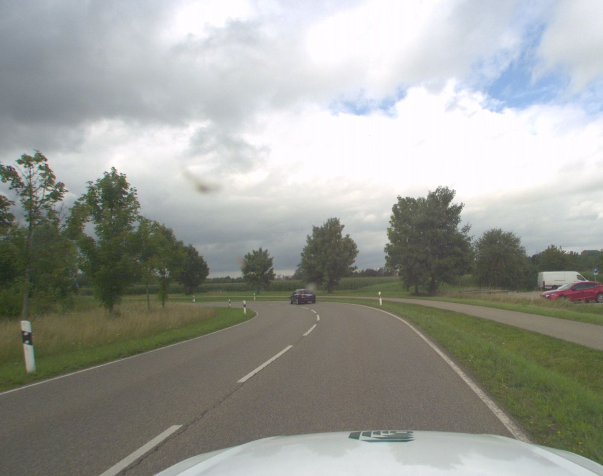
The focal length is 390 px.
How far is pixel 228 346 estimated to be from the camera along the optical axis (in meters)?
10.8

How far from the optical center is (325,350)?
9.15m

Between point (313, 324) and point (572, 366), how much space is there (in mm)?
10373

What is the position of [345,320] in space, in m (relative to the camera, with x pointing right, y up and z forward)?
(1.99, -3.53, 16.84)

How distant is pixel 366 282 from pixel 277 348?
6583 centimetres

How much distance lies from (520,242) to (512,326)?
40744 mm

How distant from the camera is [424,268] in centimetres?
3701

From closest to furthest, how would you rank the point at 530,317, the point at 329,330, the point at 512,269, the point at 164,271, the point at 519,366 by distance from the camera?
the point at 519,366 < the point at 329,330 < the point at 530,317 < the point at 164,271 < the point at 512,269

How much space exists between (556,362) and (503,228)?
46.7 meters

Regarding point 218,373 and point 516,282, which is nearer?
point 218,373

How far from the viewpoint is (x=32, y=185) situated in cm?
1659

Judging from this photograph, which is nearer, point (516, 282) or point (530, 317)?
point (530, 317)

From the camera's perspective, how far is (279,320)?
19663mm

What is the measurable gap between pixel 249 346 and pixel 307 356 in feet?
8.80

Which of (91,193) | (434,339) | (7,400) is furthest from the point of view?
(91,193)

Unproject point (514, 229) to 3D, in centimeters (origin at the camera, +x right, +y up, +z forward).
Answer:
(2810, 128, 4815)

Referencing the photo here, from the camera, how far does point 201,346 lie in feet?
37.5

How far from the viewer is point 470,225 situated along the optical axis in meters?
39.0

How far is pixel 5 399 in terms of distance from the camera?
645cm

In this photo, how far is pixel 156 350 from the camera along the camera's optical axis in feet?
35.9

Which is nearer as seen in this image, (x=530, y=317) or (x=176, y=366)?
(x=176, y=366)

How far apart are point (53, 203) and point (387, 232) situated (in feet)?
108

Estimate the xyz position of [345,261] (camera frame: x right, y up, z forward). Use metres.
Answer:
(6.63, -3.31, 56.69)
